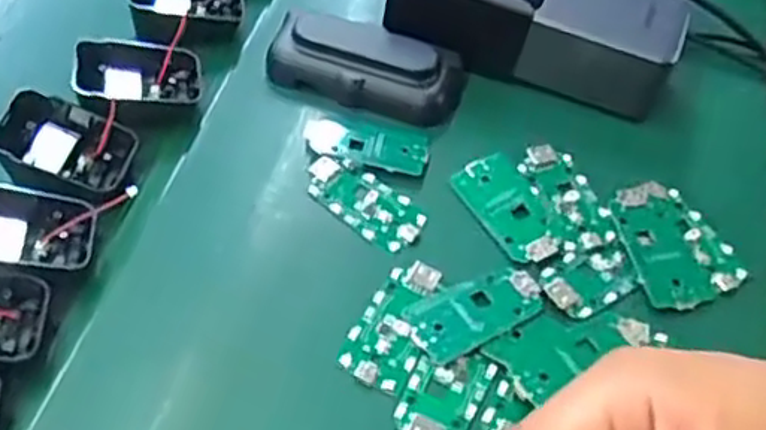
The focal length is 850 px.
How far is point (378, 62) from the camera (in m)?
0.47
